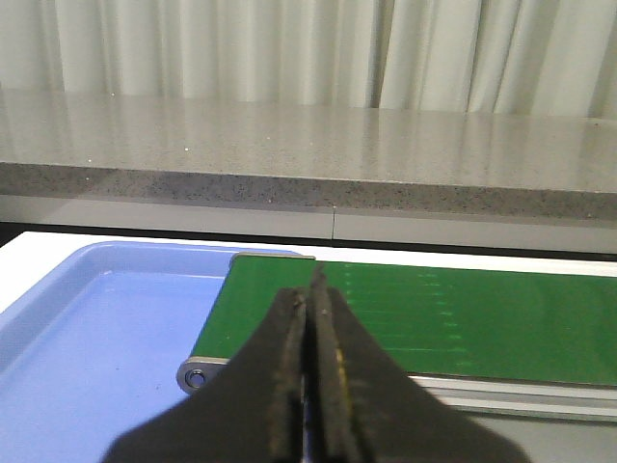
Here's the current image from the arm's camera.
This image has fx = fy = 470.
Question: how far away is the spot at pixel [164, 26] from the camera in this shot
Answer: 112.3 centimetres

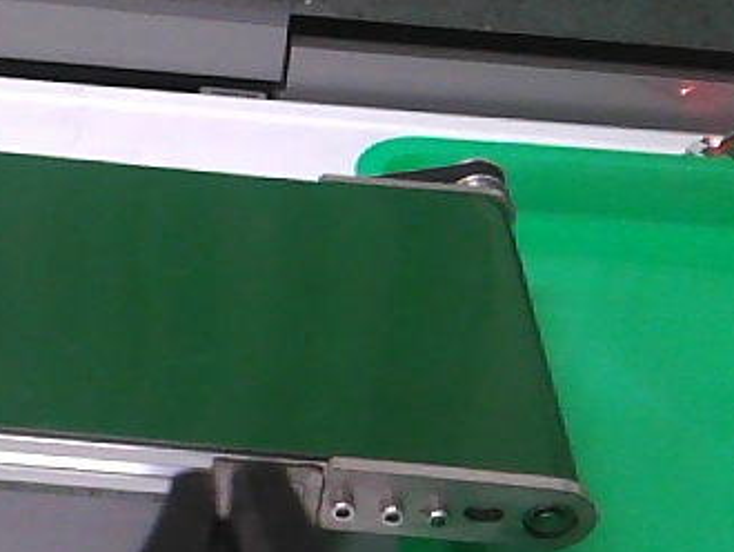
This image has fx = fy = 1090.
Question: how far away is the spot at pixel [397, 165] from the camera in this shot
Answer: 53.2 centimetres

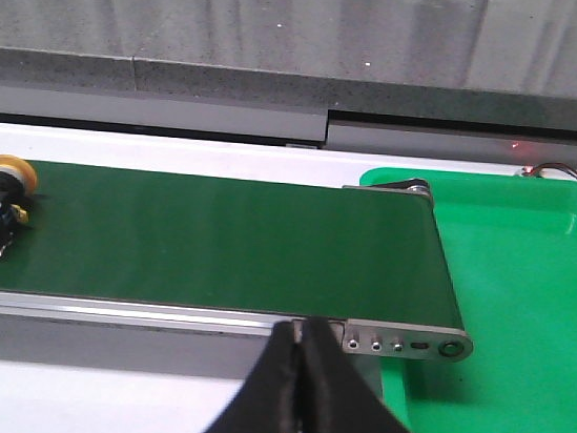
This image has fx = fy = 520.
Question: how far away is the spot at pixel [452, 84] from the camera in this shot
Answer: 57.8 centimetres

